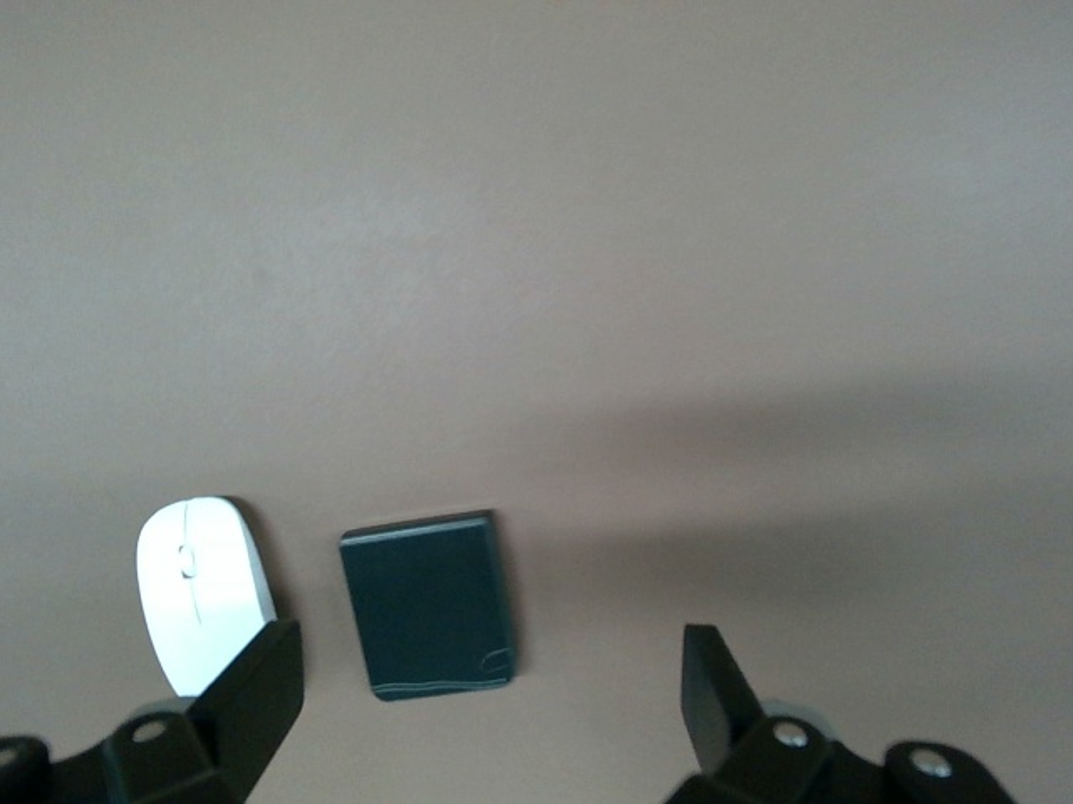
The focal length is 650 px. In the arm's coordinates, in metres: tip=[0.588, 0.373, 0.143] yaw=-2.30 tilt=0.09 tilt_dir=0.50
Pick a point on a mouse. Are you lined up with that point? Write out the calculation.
Mouse: pixel (203, 585)
Spot straight below the gripper: (540, 504)
Error right in the picture ≈ -0.156 m
Error up in the picture ≈ -0.034 m
Picture right, in the arm's axes = (cos(yaw), sin(yaw)) = (cos(-2.30), sin(-2.30)) = (-0.666, -0.746)
Picture up, in the arm's axes = (-sin(yaw), cos(yaw)) = (0.746, -0.666)
Move = error right × picture right + error up × picture up = -0.156 × (-0.666, -0.746) + (-0.034) × (0.746, -0.666) = (0.079, 0.139) m
Target = tip + move = (0.588, 0.373) + (0.079, 0.139) = (0.667, 0.512) m
Distance to move = √(0.079² + 0.139²) = 0.160 m
Lined up (within 0.02 m)? 0.160 ≥ 0.02, so no
